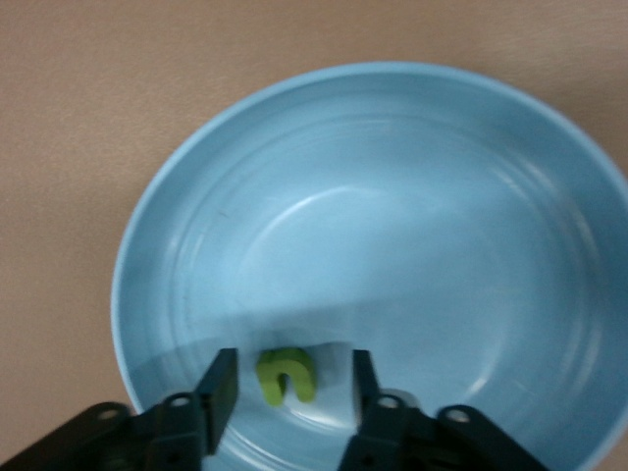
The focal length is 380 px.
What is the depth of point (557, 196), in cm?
13.5
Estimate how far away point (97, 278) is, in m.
0.17
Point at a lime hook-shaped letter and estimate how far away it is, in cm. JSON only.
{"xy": [286, 374], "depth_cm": 16.9}
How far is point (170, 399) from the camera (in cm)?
11.7
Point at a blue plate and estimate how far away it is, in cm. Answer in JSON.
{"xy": [412, 227], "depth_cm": 14.9}
